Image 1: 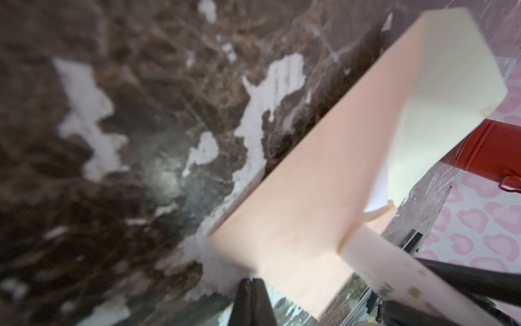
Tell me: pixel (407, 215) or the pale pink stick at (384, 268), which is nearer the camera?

The pale pink stick at (384, 268)

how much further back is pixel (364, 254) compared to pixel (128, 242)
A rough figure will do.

7 centimeters

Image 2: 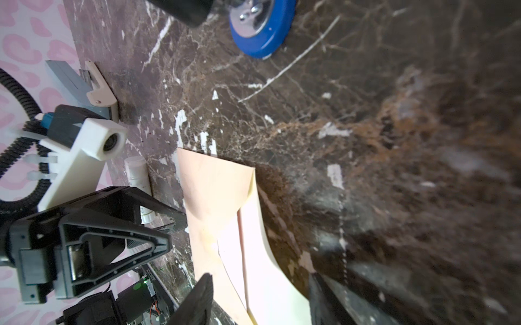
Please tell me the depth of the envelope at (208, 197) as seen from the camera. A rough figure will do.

16 centimeters

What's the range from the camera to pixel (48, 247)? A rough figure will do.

14 centimeters

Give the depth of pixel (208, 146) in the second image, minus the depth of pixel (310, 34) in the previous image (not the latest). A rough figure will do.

9 centimeters

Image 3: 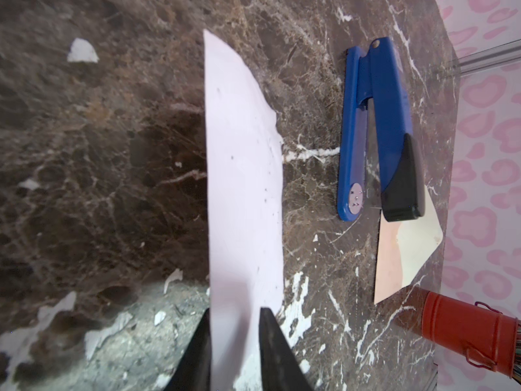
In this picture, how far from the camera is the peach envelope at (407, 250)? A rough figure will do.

36 centimeters

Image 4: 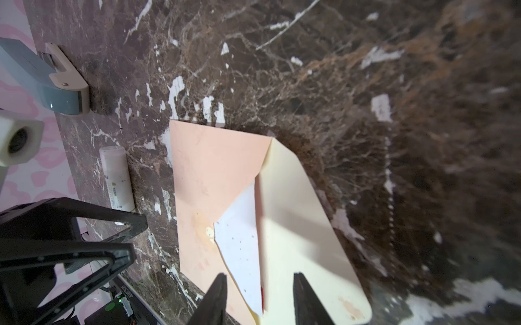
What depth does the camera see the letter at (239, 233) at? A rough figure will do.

14 centimeters

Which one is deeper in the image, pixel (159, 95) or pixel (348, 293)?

Pixel (159, 95)

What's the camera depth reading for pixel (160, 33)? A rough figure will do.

15 centimeters

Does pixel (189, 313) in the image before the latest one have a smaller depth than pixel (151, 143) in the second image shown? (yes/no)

Yes

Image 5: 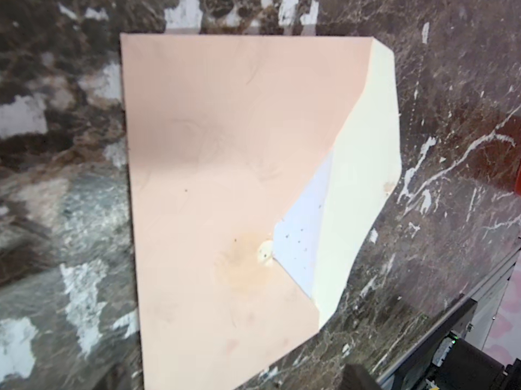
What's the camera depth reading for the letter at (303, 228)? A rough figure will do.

19 centimeters

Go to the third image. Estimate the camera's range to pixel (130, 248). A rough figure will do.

10 centimeters

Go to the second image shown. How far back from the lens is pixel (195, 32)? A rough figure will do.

13 centimeters

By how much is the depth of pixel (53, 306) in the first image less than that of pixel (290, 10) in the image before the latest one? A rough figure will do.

4 centimeters

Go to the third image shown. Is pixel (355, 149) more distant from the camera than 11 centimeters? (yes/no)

Yes

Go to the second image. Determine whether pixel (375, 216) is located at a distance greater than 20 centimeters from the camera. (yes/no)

No

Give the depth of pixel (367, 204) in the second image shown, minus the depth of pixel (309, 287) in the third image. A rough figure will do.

-12 centimeters

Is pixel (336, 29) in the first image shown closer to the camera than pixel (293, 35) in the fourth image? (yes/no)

Yes

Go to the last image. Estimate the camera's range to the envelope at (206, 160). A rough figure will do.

13 centimeters

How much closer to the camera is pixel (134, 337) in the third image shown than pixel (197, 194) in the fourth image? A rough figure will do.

6 centimeters

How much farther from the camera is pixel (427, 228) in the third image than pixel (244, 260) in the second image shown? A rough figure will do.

24 centimeters

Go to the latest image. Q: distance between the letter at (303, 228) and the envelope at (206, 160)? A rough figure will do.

7 centimeters

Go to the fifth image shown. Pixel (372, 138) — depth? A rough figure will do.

20 centimeters

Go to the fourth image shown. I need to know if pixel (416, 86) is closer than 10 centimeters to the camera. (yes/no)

Yes

